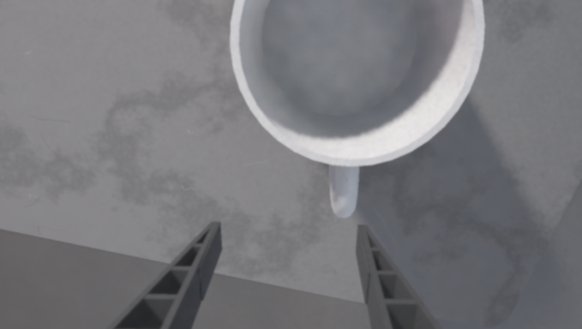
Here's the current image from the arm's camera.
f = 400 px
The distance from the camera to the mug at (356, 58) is 213 mm.
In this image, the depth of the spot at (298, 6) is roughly 205 mm.
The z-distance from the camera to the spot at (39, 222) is 257 mm.
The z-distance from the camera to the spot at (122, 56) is 221 mm.
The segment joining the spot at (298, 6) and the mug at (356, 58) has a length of 40 mm.
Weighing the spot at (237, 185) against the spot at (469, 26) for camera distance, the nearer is the spot at (469, 26).
